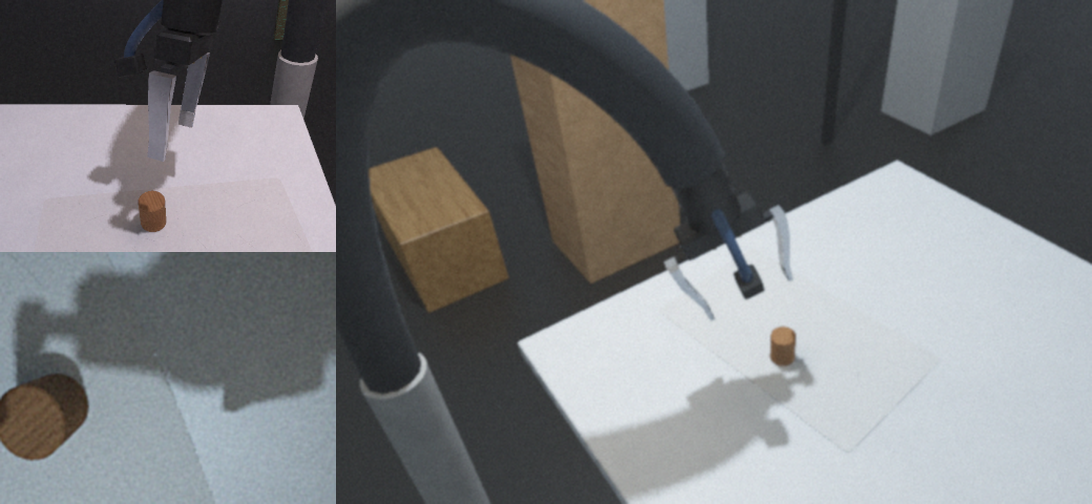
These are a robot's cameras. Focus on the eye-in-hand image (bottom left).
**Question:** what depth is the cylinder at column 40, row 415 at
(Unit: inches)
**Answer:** That's 6.2 in.

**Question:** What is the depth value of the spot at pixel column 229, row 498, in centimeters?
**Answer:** That's 21.0 cm.

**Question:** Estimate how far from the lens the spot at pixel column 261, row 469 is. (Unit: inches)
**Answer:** The camera is 8.1 in from the spot at pixel column 261, row 469.

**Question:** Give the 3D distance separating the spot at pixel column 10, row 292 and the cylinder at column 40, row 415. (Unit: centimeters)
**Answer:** Close to 8.7 cm.

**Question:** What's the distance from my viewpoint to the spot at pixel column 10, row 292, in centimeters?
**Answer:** About 19.7 cm.

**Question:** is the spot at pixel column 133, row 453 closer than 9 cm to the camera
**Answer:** no

